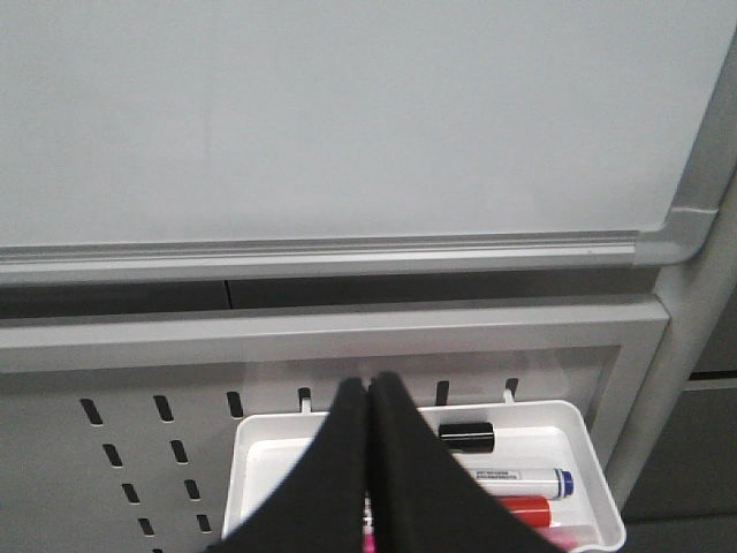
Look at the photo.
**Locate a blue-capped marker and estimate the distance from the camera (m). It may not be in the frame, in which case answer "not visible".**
(x=518, y=476), 0.329 meters

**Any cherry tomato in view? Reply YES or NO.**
NO

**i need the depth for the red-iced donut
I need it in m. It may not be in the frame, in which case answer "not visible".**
not visible

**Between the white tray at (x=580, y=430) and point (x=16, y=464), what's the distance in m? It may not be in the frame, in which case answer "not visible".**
approx. 0.344 meters

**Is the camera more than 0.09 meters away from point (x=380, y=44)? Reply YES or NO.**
YES

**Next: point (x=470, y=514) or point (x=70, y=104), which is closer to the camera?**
point (x=470, y=514)

